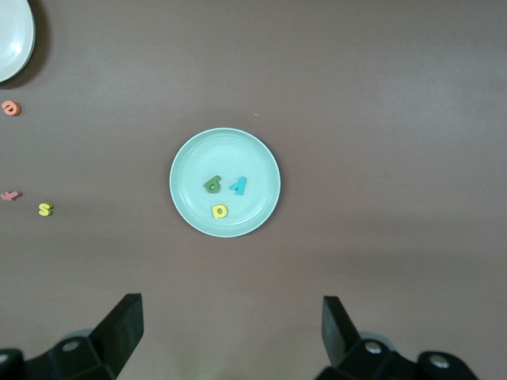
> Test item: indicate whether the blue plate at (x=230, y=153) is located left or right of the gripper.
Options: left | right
left
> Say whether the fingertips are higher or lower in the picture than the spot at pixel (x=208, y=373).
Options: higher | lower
higher
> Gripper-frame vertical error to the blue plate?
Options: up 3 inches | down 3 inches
up 3 inches
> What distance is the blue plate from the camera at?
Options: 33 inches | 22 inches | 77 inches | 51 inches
22 inches
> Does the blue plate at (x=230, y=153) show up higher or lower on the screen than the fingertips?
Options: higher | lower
higher
